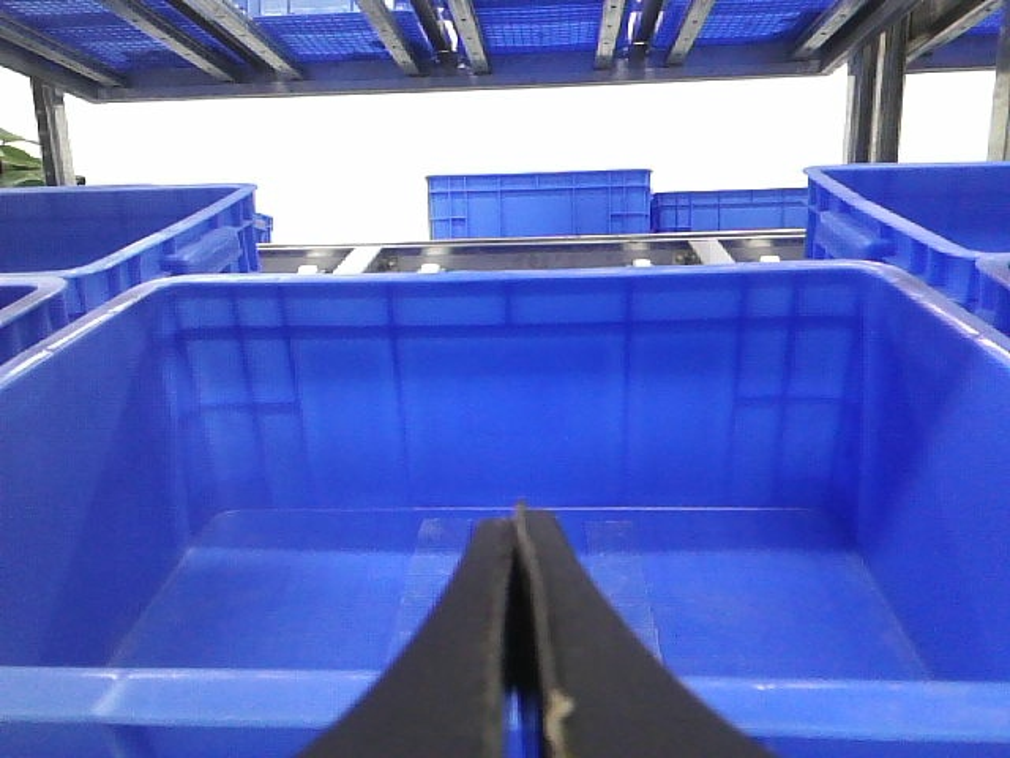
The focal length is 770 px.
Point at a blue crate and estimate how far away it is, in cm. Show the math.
Position in the image: (562, 204)
Edge pixels: (430, 207), (649, 200)
Size in the image = sqrt((649 - 430)^2 + (207 - 200)^2) = 219 px
True size ≈ 42.4 cm
Depth = focal length * true size / size in the image = 770 * 42.4 / 219 = 149.1 cm
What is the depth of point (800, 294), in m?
0.443
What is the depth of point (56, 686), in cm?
17.6
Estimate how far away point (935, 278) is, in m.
0.488
